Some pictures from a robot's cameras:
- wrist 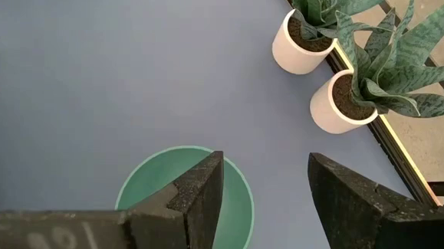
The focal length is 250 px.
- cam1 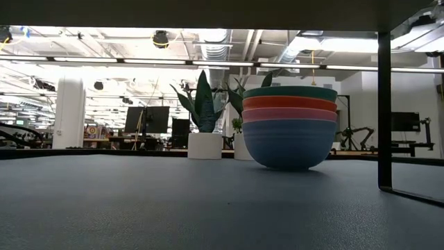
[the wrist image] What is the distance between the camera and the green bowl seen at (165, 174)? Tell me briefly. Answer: About 31.7 cm from the camera.
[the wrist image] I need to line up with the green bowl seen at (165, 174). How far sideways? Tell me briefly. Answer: Roughly 11.0 cm to the left.
